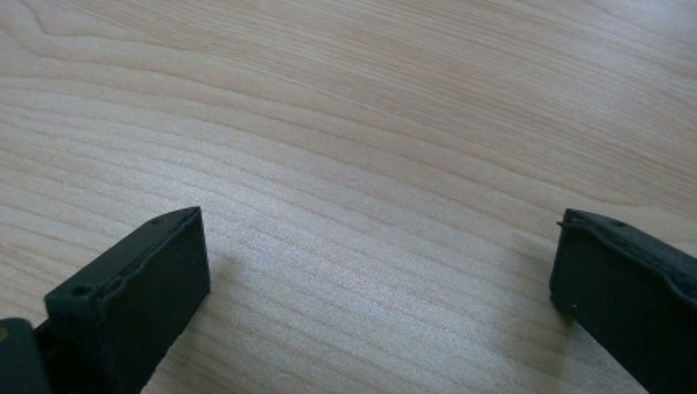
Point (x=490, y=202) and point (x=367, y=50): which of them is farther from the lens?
point (x=367, y=50)
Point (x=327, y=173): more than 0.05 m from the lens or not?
Yes
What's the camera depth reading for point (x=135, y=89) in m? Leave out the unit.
0.132
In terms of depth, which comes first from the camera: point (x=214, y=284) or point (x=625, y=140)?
point (x=214, y=284)
